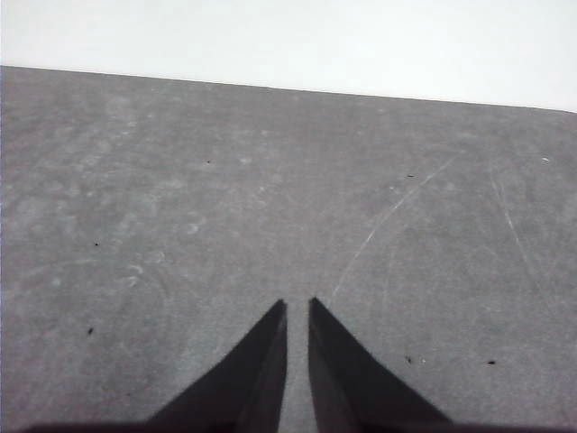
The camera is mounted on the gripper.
Which is closer: pixel [550, 141], pixel [454, 238]?
A) pixel [454, 238]
B) pixel [550, 141]

A

Compute the depth of pixel [247, 115] in camera coordinates.
A) 1.050 m
B) 0.171 m
C) 0.313 m
D) 0.573 m

D

distance camera pixel [514, 168]
A) 0.729 m
B) 1.060 m
C) 0.502 m

C

Depth estimate for pixel [157, 112], please.
A) 0.870 m
B) 0.353 m
C) 0.554 m
D) 1.366 m

C

In this picture, how far from the camera is pixel [180, 332]?
A) 0.255 m
B) 0.169 m
C) 0.385 m
D) 0.112 m

A

Need depth of pixel [385, 312] from the camera.
A) 0.284 m
B) 0.062 m
C) 0.103 m
D) 0.171 m

A

How far is it from pixel [180, 332] over to pixel [454, 238]?
A) 0.476 m
B) 0.247 m

B

